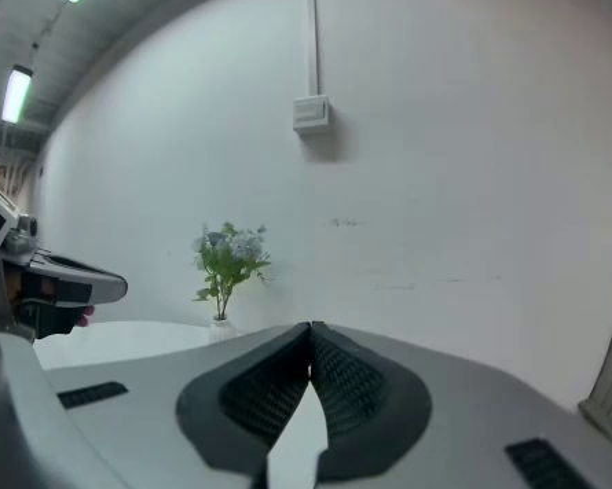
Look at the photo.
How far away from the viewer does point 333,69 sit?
approx. 42.9 cm
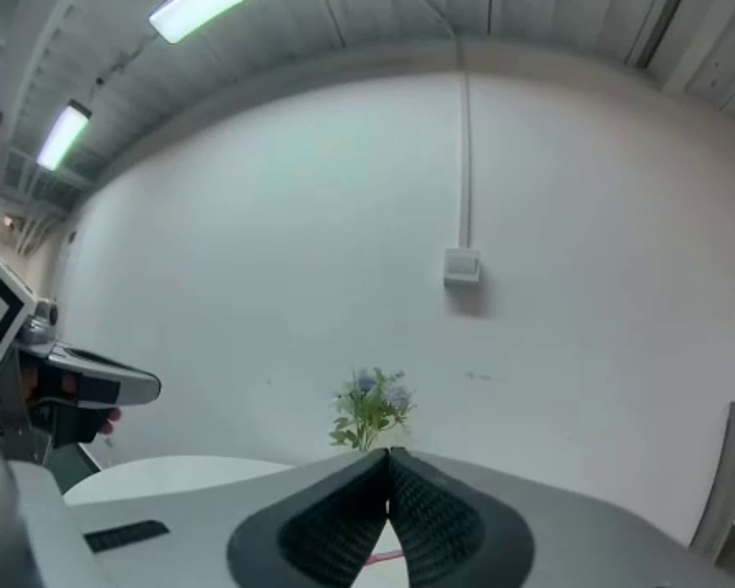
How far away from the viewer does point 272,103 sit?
approx. 100.8 cm
